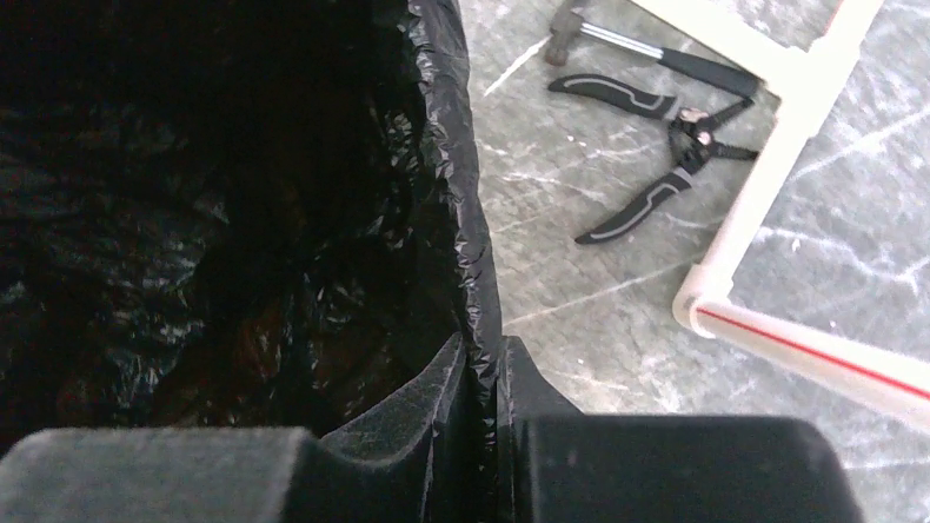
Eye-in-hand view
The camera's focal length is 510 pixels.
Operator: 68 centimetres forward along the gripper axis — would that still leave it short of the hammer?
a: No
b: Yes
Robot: a: No
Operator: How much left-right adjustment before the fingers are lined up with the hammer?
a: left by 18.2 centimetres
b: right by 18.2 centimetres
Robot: b: right by 18.2 centimetres
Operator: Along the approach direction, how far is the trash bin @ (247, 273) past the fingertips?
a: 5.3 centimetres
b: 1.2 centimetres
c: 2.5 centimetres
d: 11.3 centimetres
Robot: d: 11.3 centimetres
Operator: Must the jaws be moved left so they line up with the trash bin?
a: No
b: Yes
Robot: b: Yes
